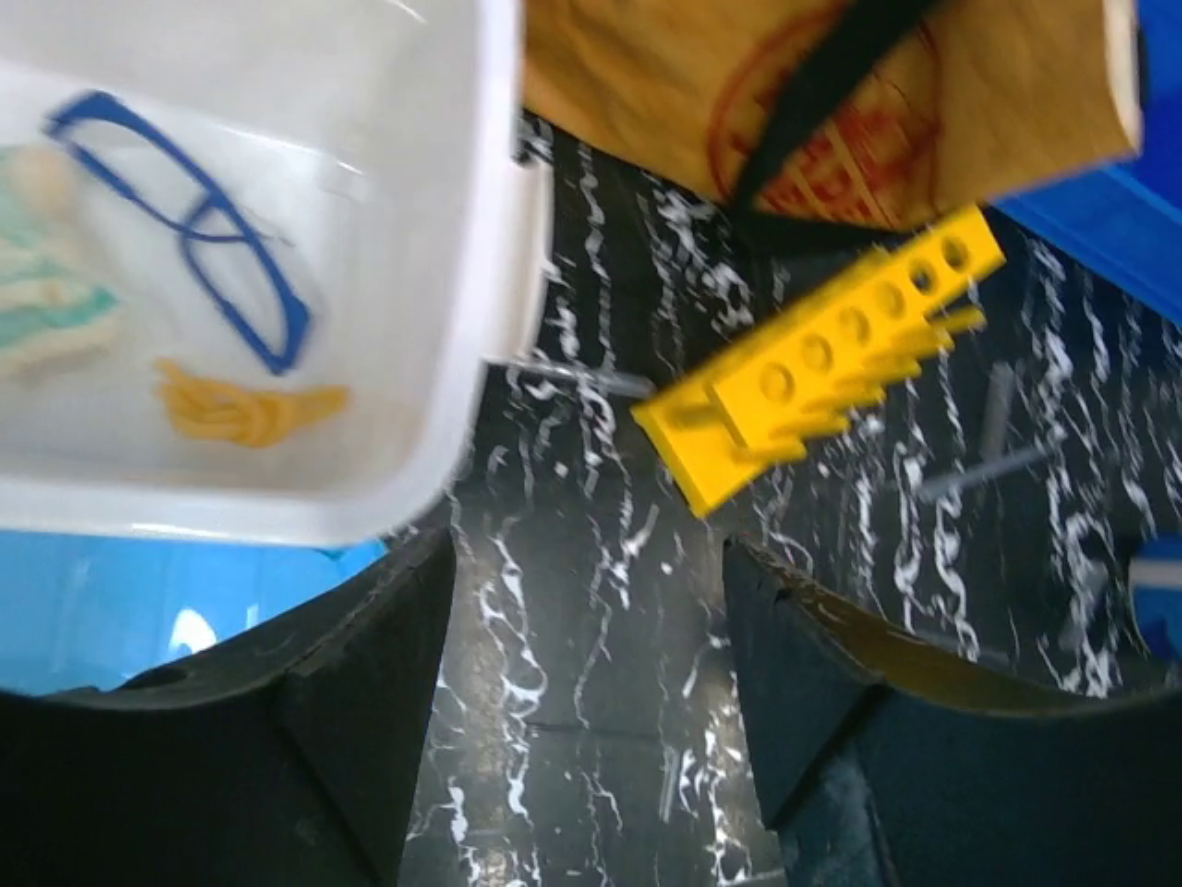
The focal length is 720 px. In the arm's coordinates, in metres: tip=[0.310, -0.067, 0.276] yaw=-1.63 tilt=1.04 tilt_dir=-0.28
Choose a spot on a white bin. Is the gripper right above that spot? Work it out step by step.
White bin: pixel (396, 93)
Going straight down, the gripper lands at: (416, 544)
Error right in the image: about -0.032 m
Error up in the image: about 0.200 m
Image right, in the arm's axes = (cos(yaw), sin(yaw)) = (cos(-1.63), sin(-1.63)) = (-0.059, -0.998)
Image up, in the arm's axes = (-sin(yaw), cos(yaw)) = (0.998, -0.059)
Move = error right * image right + error up * image up = -0.032 * (-0.059, -0.998) + 0.200 * (0.998, -0.059) = (0.201, 0.020) m
New position = tip + move = (0.310, -0.067) + (0.201, 0.020) = (0.511, -0.047) m
Distance to move = sqrt(0.201^2 + 0.020^2) = 0.202 m
Lined up (within 0.02 m)? 0.202 >= 0.02, so no
